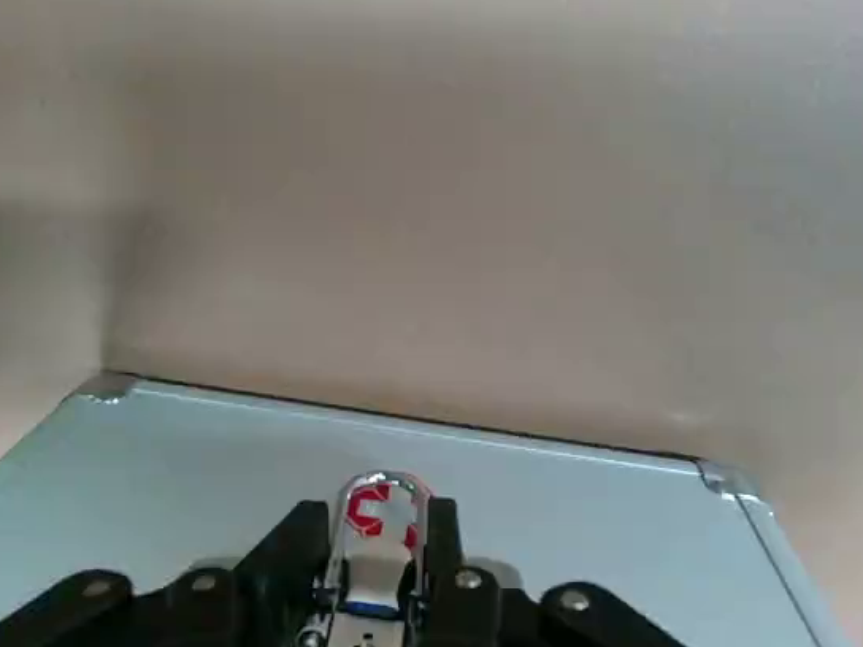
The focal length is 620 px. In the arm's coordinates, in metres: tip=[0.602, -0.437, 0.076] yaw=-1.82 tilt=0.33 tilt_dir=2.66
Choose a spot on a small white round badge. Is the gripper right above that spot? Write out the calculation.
Small white round badge: at (376, 509)
Going straight down, the gripper lands at: (374, 530)
Error right in the picture ≈ -0.001 m
Error up in the picture ≈ -0.003 m
Picture right, in the arm's axes = (cos(yaw), sin(yaw)) = (cos(-1.82), sin(-1.82)) = (-0.247, -0.969)
Picture up, in the arm's axes = (-sin(yaw), cos(yaw)) = (0.969, -0.247)
Move = error right · picture right + error up · picture up = -0.001 · (-0.247, -0.969) + (-0.003) · (0.969, -0.247) = (-0.003, 0.002) m
New position = tip + move = (0.602, -0.437) + (-0.003, 0.002) = (0.599, -0.435) m
Distance to move = √((-0.003)² + 0.002²) = 0.004 m
Lined up (within 0.02 m)? 0.004 < 0.02, so yes
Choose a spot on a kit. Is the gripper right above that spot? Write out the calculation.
Kit: at (581, 497)
Going straight down, the gripper lands at: (374, 530)
Error right in the picture ≈ 0.060 m
Error up in the picture ≈ -0.019 m (measured in the arm's xy plane; from this camera angle, the point appears above the landing spot)
Picture right, in the arm's axes = (cos(yaw), sin(yaw)) = (cos(-1.82), sin(-1.82)) = (-0.247, -0.969)
Picture up, in the arm's axes = (-sin(yaw), cos(yaw)) = (0.969, -0.247)
Move = error right · picture right + error up · picture up = 0.060 · (-0.247, -0.969) + (-0.019) · (0.969, -0.247) = (-0.033, -0.053) m
New position = tip + move = (0.602, -0.437) + (-0.033, -0.053) = (0.569, -0.490) m
Distance to move = √((-0.033)² + (-0.053)²) = 0.062 m
Lined up (within 0.02 m)? 0.062 ≥ 0.02, so no
